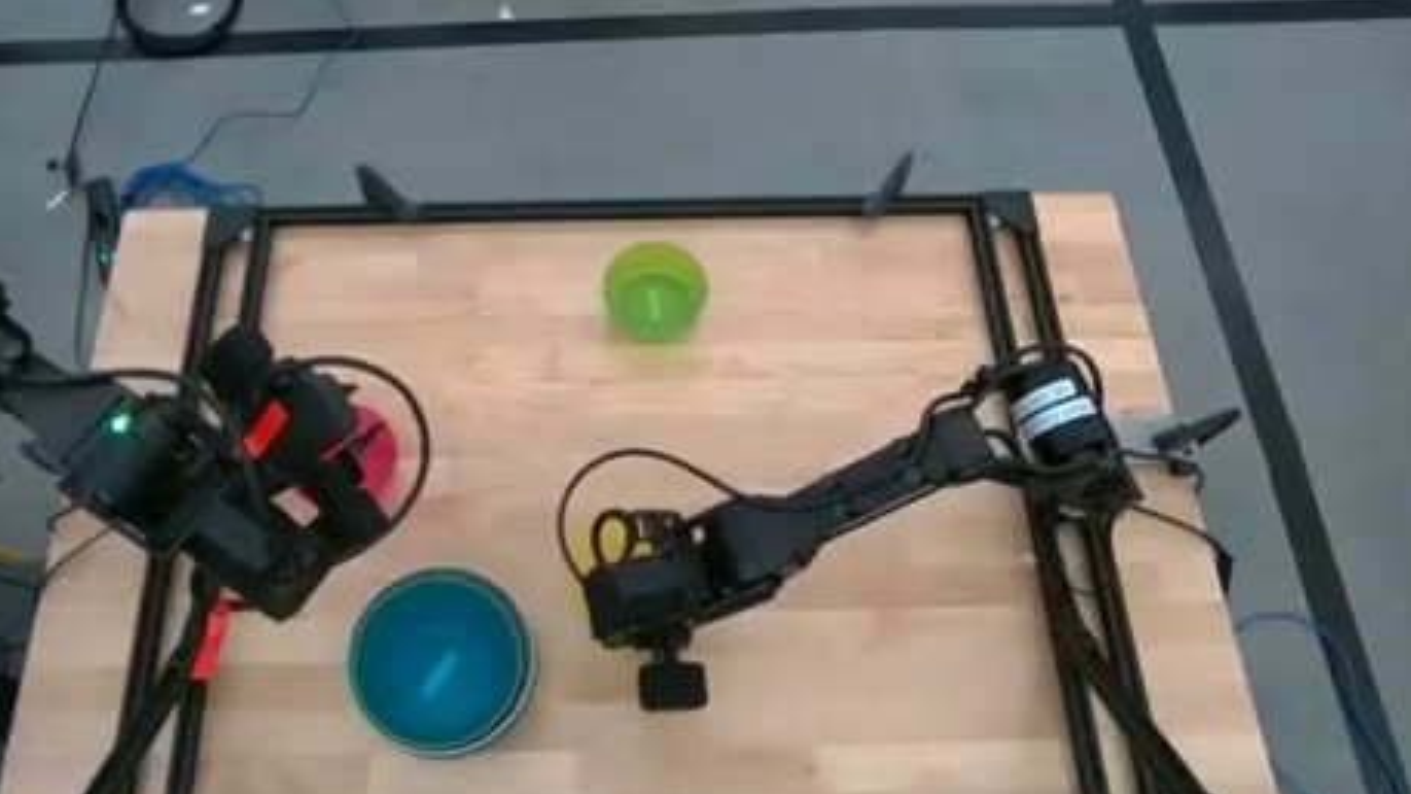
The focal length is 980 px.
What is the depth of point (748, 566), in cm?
75.1
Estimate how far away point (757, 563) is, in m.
0.748
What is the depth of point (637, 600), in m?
0.775
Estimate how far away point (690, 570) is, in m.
0.782
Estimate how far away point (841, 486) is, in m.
0.727
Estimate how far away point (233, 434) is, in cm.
66.7
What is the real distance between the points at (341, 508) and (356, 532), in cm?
2.1
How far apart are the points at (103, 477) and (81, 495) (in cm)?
1.9
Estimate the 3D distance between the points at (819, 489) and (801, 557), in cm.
5.7
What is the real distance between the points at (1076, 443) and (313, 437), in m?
0.526
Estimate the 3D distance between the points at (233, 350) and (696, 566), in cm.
38.9
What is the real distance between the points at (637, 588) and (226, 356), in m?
0.354
